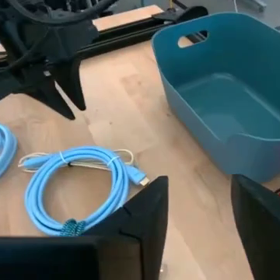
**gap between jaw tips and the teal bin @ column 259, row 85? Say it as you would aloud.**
Three hundred eighty-seven millimetres.

